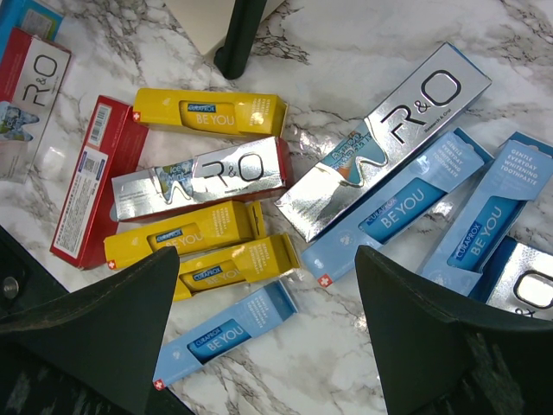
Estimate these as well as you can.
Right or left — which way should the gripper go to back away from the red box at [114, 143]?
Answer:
Right.
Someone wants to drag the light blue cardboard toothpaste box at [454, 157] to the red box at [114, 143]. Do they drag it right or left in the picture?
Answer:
Left.
